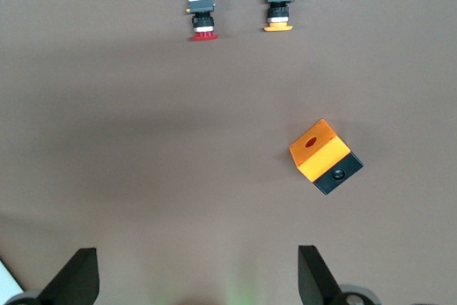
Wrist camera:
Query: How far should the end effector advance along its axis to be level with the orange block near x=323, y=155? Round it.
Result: 31 cm
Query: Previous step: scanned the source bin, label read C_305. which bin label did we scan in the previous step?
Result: C_305
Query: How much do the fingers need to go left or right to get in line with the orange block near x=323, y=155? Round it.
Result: right by 16 cm
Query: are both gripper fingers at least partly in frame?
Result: Yes, a dark finger shows at the bottom left and another toward the bottom right.
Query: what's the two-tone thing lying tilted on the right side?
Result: It's a small block, orange-yellow on most of it with a dark section at one end.
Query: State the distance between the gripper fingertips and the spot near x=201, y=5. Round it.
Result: 36 cm
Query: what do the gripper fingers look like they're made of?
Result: They look like matte black plastic, though it could be coated metal.
